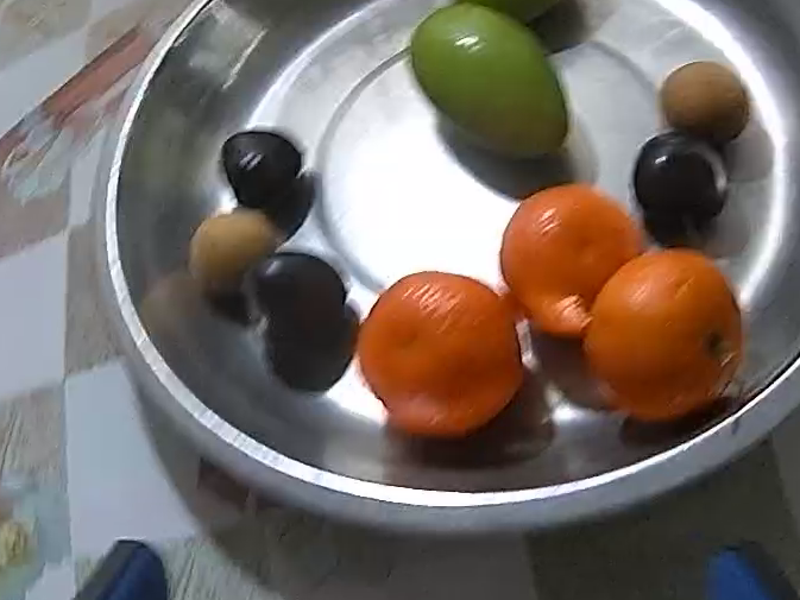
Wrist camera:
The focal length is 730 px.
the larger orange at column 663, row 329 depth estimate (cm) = 14.2
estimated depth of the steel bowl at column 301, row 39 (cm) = 25.0
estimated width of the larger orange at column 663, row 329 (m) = 0.034
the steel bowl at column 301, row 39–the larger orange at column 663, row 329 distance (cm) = 18.1
